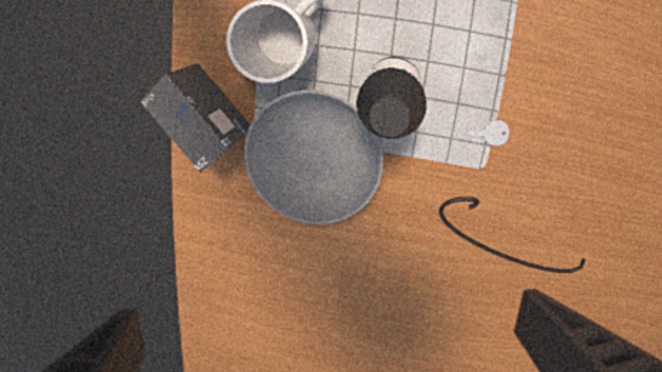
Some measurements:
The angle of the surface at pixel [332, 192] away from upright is 52°.
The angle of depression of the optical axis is 65°.
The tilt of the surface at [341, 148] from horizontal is 1°.
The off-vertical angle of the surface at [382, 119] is 90°.
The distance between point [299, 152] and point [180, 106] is 0.145 meters.
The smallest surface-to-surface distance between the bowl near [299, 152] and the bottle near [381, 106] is 0.007 meters.
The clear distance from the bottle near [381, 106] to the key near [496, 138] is 0.063 meters.
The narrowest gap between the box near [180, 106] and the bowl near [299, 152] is 0.005 meters.
